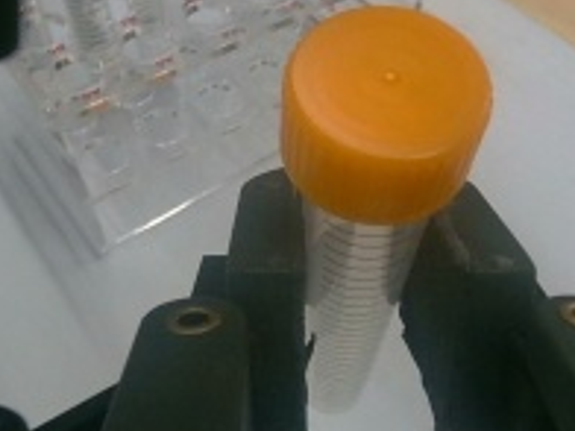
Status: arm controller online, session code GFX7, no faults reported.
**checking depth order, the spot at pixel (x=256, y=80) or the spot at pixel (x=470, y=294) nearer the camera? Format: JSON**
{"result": "spot at pixel (x=470, y=294)"}

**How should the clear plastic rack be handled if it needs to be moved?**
Lift it slowly and keep it level so that nothing in it tips or spills.

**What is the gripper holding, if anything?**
It is holding a clear plastic tube with an orange cap between its dark jaws.

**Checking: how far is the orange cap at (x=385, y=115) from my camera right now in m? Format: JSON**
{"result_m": 0.055}

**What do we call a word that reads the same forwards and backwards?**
It is called a palindrome.

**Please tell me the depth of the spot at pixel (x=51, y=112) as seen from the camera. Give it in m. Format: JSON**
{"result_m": 0.186}

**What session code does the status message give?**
The session code is GFX7.

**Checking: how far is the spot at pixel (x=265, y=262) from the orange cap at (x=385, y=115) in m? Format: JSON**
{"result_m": 0.028}

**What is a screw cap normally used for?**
It seals a container so the contents don't leak or get contaminated.

